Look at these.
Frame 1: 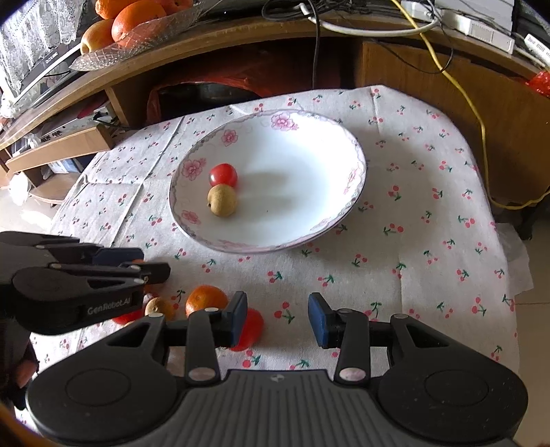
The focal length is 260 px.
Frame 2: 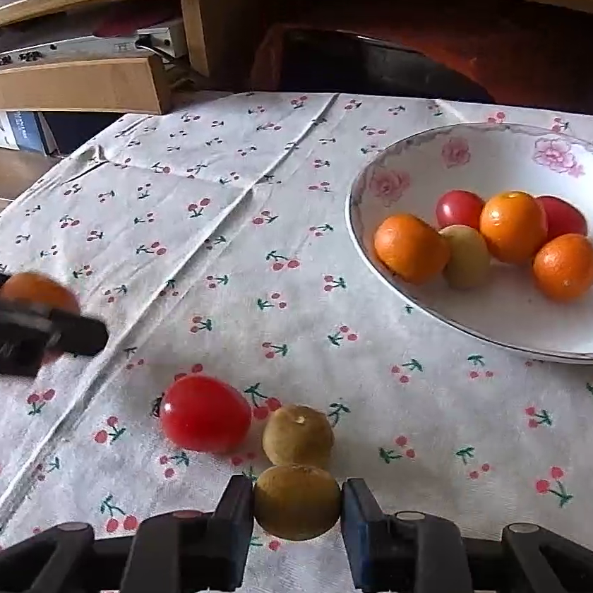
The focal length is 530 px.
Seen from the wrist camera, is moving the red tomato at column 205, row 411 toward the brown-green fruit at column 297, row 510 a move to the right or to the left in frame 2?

right

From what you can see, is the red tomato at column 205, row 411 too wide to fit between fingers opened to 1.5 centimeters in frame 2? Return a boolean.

true

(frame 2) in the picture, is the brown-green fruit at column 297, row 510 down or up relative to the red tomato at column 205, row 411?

down

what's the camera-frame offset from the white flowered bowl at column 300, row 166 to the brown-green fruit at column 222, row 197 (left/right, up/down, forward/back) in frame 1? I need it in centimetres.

7 centimeters left, 4 centimeters down, 4 centimeters back

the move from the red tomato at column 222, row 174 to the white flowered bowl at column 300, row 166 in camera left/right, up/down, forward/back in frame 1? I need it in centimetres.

8 centimeters right, 1 centimeter up, 2 centimeters forward

